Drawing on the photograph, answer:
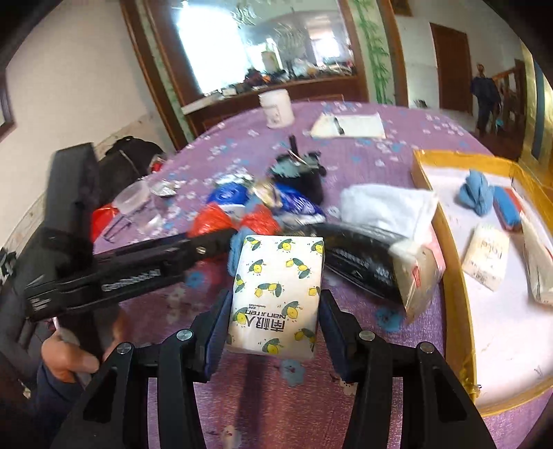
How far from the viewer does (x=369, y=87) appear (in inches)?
38.92

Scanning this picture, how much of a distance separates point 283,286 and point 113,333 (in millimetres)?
133

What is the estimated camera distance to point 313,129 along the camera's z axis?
0.458 m

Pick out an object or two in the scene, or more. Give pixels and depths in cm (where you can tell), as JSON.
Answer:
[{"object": "yellow tray", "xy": [453, 276], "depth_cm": 11.8}, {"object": "small white packet", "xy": [487, 254]}]

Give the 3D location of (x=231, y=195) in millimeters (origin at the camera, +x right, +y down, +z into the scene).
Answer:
(-49, -51, 247)

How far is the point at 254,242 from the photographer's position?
0.439 ft

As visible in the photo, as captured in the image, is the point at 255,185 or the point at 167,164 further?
the point at 167,164

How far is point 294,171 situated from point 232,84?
1.433 m

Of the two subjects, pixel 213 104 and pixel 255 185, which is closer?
pixel 255 185

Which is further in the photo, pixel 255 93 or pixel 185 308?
pixel 255 93

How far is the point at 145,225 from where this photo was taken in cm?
32.7

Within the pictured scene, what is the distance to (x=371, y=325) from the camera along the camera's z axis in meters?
0.142

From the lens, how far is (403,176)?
26.4cm

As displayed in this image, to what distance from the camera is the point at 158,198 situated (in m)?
0.420

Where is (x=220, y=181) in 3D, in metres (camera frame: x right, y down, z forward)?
(-0.070, -0.077, 0.276)

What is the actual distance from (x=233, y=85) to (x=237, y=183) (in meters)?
1.343

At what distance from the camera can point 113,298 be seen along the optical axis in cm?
8.7

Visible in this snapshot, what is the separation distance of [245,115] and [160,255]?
2.327 ft
